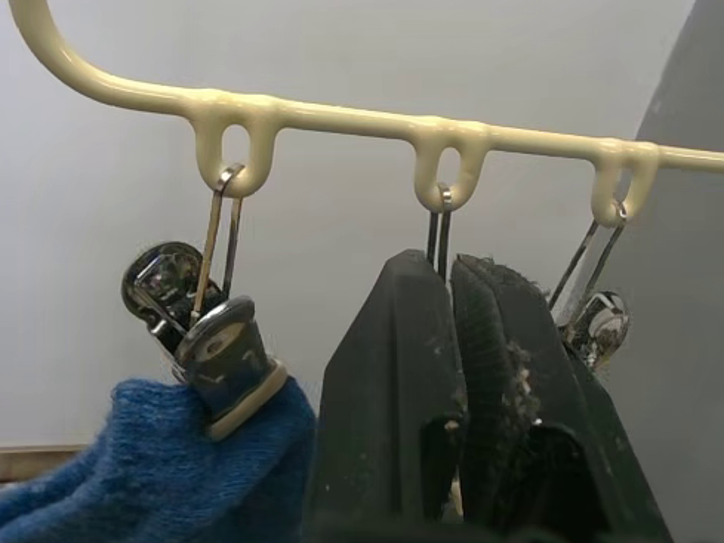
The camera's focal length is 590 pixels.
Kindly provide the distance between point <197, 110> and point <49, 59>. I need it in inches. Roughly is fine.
About 1 inch.
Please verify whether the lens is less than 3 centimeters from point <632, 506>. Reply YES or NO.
NO.
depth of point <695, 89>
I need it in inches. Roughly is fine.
About 31 inches.
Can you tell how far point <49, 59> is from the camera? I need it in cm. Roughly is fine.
About 11 centimeters.
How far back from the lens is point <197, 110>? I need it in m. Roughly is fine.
About 0.11 meters.
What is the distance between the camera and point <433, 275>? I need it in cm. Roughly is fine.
About 8 centimeters.
